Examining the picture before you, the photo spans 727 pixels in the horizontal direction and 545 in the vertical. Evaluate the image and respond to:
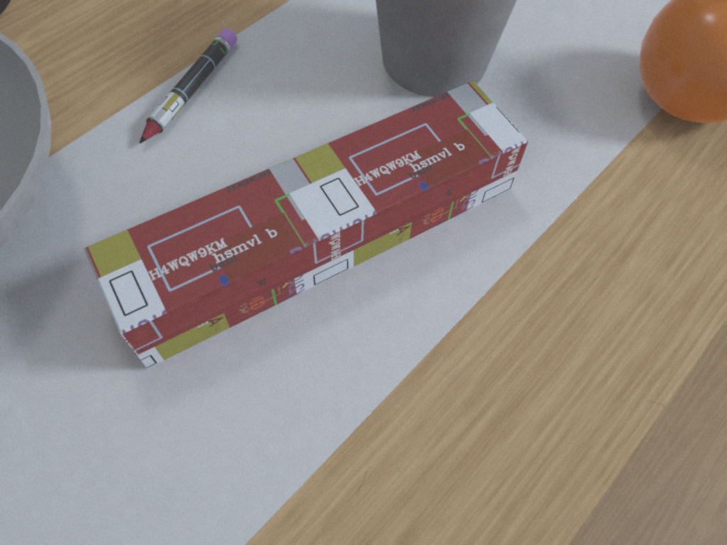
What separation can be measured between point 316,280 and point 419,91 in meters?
0.137

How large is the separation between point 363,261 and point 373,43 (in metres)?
0.155

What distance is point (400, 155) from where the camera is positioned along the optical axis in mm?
296

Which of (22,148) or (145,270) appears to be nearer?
(145,270)

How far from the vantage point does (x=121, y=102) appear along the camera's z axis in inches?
14.24

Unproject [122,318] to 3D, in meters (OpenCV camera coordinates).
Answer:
(-0.096, 0.019, 0.253)

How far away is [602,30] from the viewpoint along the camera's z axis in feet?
1.306

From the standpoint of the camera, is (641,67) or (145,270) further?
(641,67)

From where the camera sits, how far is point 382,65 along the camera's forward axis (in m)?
0.379

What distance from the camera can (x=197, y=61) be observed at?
1.195 ft

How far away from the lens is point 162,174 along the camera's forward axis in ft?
1.106

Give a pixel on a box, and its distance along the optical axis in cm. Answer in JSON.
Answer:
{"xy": [303, 221], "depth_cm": 27.7}

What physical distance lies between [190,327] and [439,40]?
189mm

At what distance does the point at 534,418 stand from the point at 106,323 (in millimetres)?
199

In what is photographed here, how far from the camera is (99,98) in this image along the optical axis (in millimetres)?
363

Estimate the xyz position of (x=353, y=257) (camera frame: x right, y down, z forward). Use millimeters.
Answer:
(-5, -7, 303)

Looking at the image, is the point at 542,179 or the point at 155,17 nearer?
the point at 542,179

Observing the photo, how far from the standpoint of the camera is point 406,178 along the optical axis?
0.289m
